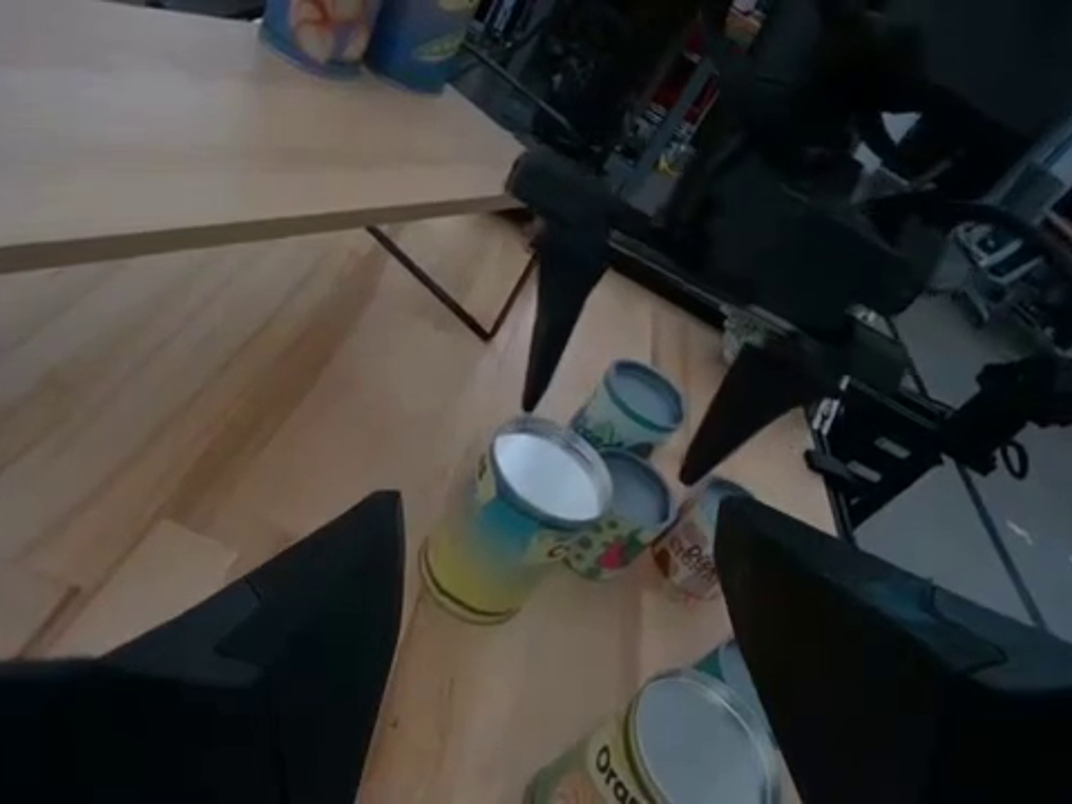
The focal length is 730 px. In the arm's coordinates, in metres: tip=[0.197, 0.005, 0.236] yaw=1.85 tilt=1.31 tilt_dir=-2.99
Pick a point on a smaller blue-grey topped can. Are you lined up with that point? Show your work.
Smaller blue-grey topped can: at (630, 414)
Where the gripper would land, going straight down: below the picture
Error right in the picture ≈ 0.149 m
Error up in the picture ≈ 0.294 m
Picture right, in the arm's axes = (cos(yaw), sin(yaw)) = (cos(1.85), sin(1.85)) = (-0.276, 0.961)
Picture up, in the arm's axes = (-sin(yaw), cos(yaw)) = (-0.961, -0.276)
Move = error right * picture right + error up * picture up = 0.149 * (-0.276, 0.961) + 0.294 * (-0.961, -0.276) = (-0.324, 0.062) m
Goal = tip + move = (0.197, 0.005) + (-0.324, 0.062) = (-0.127, 0.067) m
Distance to move = sqrt((-0.324)^2 + 0.062^2) = 0.330 m
Lined up (within 0.02 m)? 0.330 >= 0.02, so no
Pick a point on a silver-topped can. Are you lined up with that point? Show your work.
Silver-topped can: at (601, 550)
Where the gripper would land, going straight down: below the picture
Error right in the picture ≈ 0.152 m
Error up in the picture ≈ 0.226 m
Picture right, in the arm's axes = (cos(yaw), sin(yaw)) = (cos(1.85), sin(1.85)) = (-0.276, 0.961)
Picture up, in the arm's axes = (-sin(yaw), cos(yaw)) = (-0.961, -0.276)
Move = error right * picture right + error up * picture up = 0.152 * (-0.276, 0.961) + 0.226 * (-0.961, -0.276) = (-0.259, 0.084) m
Goal = tip + move = (0.197, 0.005) + (-0.259, 0.084) = (-0.062, 0.089) m
Distance to move = sqrt((-0.259)^2 + 0.084^2) = 0.272 m
Lined up (within 0.02 m)? 0.272 >= 0.02, so no
